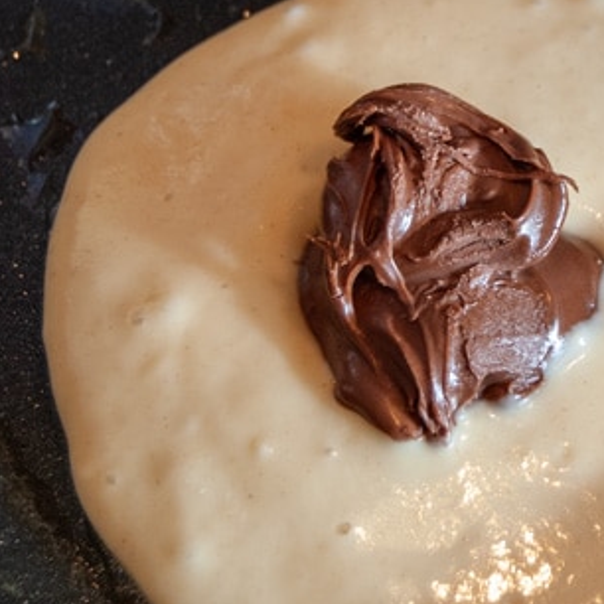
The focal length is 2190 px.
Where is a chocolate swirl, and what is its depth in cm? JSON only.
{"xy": [439, 261], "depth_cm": 27.0}
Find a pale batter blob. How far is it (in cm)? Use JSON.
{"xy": [529, 498], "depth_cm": 27.2}
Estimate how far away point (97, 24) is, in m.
0.305
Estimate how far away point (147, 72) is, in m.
0.302
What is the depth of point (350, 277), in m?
0.270
